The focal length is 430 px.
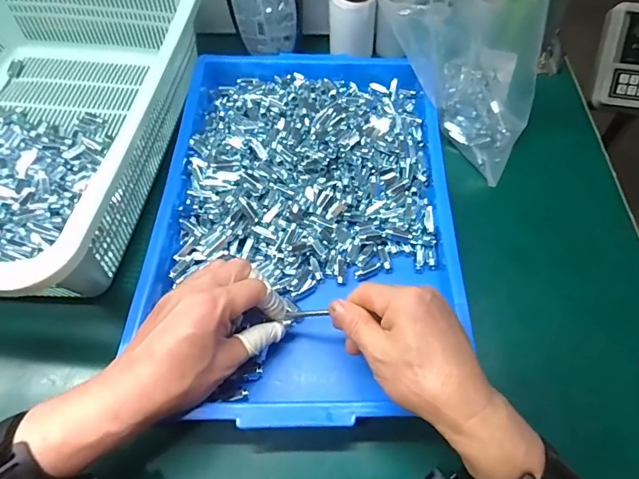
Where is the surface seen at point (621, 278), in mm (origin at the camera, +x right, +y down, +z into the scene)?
(316, 40, 418)

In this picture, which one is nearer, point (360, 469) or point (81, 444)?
point (81, 444)

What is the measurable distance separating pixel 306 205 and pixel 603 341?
0.341 meters

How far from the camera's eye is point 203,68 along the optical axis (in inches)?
20.98

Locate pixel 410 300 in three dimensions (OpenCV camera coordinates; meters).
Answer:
(0.064, 0.043, 0.292)

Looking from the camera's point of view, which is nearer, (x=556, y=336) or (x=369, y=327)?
(x=369, y=327)

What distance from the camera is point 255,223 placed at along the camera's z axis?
430mm

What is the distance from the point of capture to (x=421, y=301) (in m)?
0.296

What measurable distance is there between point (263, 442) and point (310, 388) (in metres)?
0.057

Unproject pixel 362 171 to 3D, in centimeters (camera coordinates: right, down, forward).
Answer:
(4.7, -7.3, 45.4)

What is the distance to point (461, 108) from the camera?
522 mm

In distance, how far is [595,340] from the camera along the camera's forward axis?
42.5cm

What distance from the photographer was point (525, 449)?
10.27 inches

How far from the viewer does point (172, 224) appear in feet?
1.414

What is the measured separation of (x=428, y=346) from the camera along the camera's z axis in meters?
0.282

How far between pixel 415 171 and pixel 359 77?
16.1 cm

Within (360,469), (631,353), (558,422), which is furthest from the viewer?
(558,422)

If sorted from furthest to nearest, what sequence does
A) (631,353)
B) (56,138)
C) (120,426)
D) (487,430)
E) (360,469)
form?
1. (56,138)
2. (631,353)
3. (360,469)
4. (120,426)
5. (487,430)

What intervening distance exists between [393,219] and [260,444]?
0.798 feet

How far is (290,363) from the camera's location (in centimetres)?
39.0

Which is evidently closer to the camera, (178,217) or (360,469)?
(360,469)

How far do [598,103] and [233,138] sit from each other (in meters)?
0.674

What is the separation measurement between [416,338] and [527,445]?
0.096 m
